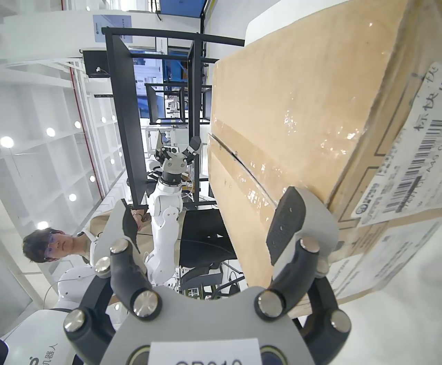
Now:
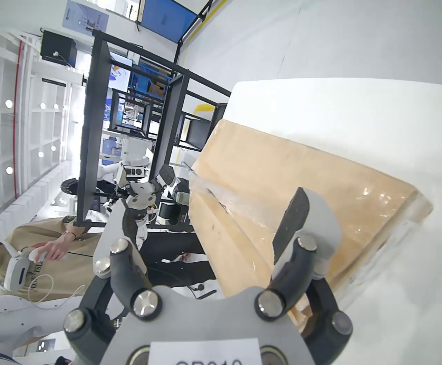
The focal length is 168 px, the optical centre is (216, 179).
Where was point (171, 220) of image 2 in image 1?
hidden
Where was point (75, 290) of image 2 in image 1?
hidden
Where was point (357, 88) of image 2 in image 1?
out of view
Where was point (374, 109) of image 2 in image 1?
out of view
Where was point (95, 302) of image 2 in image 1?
on the gripper
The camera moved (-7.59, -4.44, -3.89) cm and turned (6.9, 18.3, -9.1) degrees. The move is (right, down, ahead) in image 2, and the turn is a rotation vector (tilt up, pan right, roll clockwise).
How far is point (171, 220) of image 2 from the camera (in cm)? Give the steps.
Match in image 1: hidden, so can't triangulate
Estimated depth ≈ 140.2 cm
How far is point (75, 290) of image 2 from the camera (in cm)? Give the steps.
Match in image 1: hidden, so can't triangulate
Estimated depth ≈ 62.2 cm
